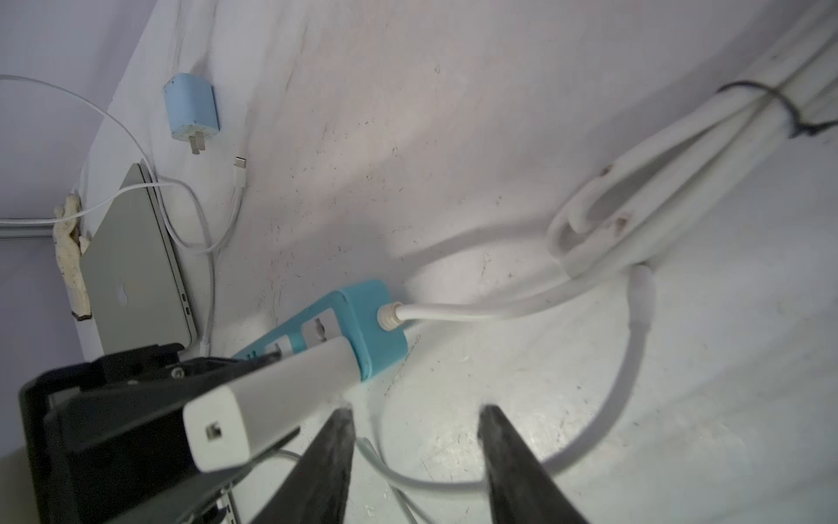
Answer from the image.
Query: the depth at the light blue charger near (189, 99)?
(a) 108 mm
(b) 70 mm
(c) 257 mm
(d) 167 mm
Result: c
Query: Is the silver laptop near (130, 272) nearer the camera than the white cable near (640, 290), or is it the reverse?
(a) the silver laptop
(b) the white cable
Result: b
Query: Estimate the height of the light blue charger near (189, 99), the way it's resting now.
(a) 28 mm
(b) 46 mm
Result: a
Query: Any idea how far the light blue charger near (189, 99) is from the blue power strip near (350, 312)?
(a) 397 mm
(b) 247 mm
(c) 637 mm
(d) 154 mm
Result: b
